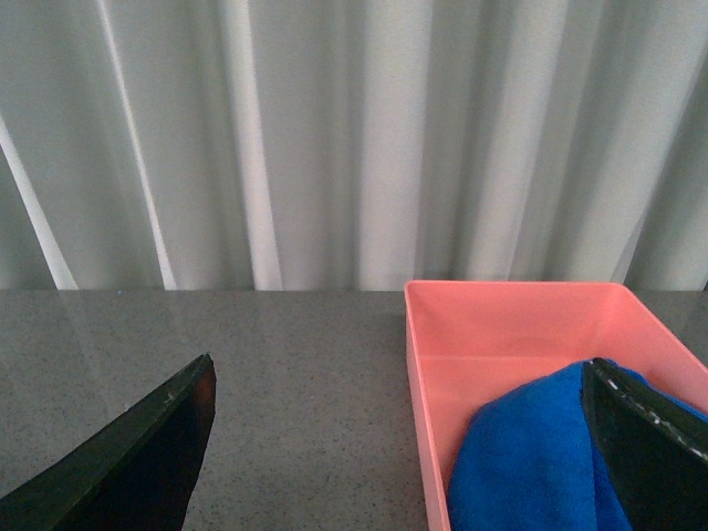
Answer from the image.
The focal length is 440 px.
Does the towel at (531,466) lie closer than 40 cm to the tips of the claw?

yes

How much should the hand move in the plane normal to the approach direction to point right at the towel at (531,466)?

right: 12.3 cm, down: 21.7 cm

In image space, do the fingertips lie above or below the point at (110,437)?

above

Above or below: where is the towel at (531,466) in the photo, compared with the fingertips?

below

